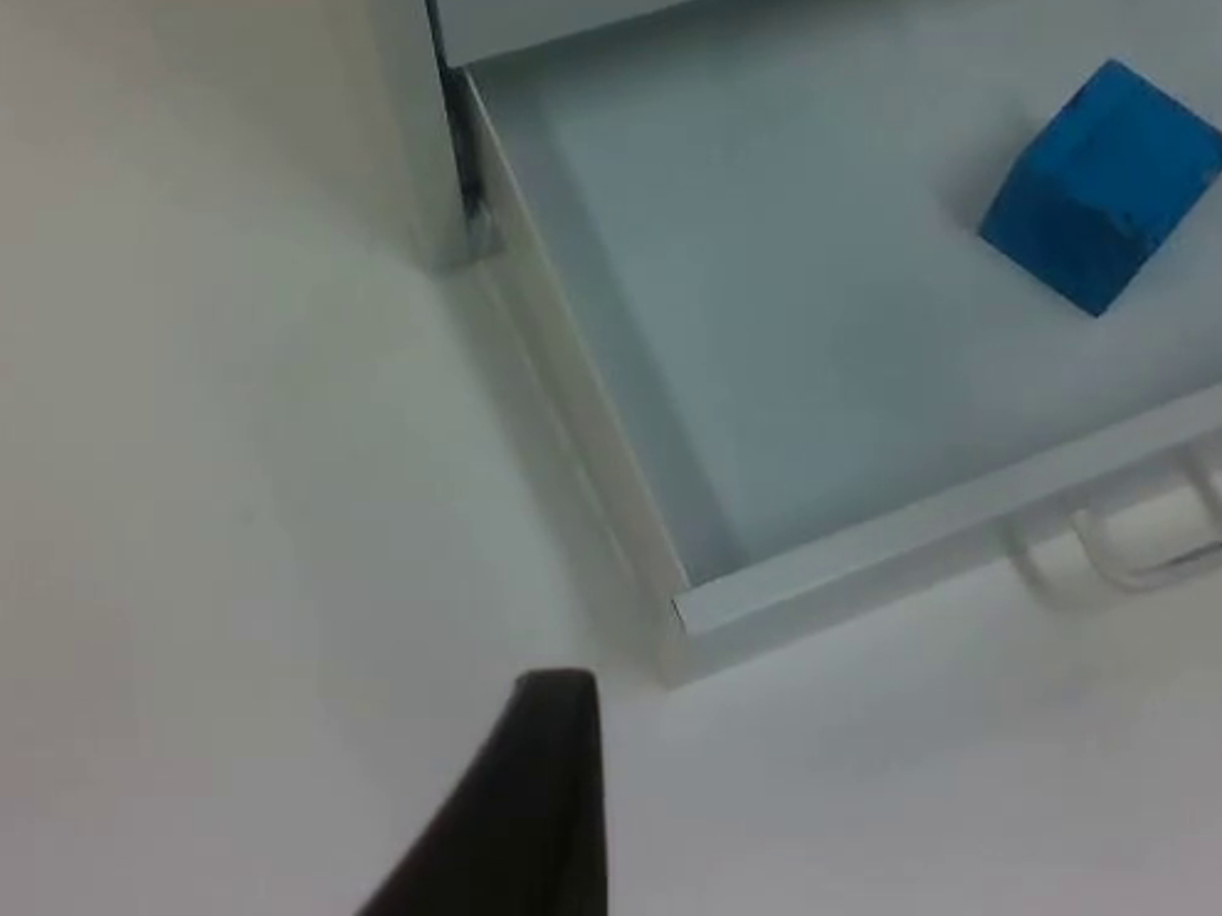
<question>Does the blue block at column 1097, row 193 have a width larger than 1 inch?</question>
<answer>Yes</answer>
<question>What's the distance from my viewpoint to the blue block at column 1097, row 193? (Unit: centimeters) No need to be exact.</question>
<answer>46 centimeters</answer>
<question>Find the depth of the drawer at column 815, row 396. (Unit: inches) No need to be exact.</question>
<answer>19 inches</answer>
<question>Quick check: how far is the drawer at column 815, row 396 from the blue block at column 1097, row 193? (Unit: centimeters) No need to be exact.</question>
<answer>10 centimeters</answer>
